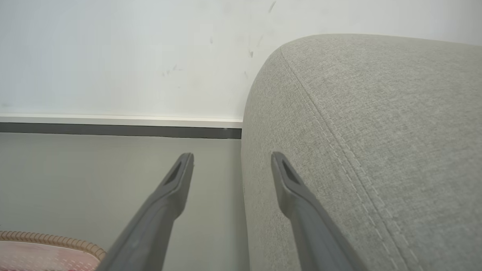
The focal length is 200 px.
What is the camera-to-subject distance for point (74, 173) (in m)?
0.462

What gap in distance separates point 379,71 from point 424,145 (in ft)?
0.290

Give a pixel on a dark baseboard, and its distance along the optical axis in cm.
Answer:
(102, 131), 56.6 cm

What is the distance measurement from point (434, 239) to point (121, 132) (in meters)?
0.661

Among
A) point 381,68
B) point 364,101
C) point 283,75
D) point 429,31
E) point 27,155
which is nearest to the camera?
point 364,101

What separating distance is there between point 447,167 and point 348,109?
0.067 m

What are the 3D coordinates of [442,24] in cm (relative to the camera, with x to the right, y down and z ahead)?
(42.5, -23.5, 40.3)

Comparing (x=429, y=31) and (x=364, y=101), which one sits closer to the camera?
(x=364, y=101)

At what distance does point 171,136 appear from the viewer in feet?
1.905

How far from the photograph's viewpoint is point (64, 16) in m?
0.390

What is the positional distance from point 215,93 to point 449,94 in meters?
0.427

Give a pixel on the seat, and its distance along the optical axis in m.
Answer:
(383, 134), 0.117 m

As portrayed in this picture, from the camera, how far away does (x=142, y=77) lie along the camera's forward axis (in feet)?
1.543

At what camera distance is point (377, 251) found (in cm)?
8.2

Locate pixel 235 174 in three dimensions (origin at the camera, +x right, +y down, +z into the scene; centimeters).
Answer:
(-1.3, 9.8, 49.4)

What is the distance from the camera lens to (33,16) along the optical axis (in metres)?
0.386

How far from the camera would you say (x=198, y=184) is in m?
0.466

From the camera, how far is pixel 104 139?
0.560m

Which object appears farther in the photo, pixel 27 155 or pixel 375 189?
pixel 27 155
